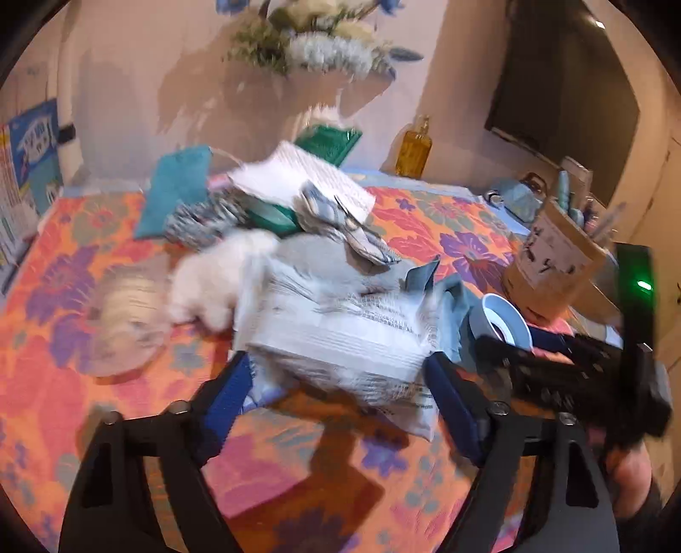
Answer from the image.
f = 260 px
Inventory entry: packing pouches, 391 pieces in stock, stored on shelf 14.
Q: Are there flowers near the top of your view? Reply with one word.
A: Yes
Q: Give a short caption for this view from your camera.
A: Gripper over a cluttered table
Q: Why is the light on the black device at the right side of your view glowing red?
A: The light on that device is actually glowing green, not red.
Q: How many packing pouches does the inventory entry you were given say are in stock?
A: The entry says 391 pieces are in stock.
Q: Tell me how far into the scene the white packet seen at (340, 340) sits, measured from the camera.
A: 11.3 cm
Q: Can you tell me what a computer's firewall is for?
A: Blocking unwanted network traffic
